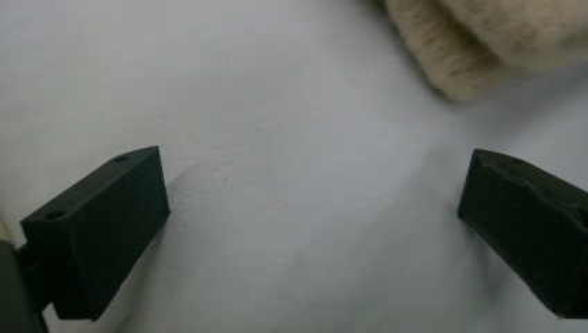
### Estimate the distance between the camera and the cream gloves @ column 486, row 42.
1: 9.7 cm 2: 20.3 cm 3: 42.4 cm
1

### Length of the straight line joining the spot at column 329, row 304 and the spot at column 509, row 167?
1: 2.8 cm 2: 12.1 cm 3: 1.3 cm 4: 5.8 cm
4

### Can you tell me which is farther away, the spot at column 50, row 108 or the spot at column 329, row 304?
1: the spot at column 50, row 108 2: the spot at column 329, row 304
1

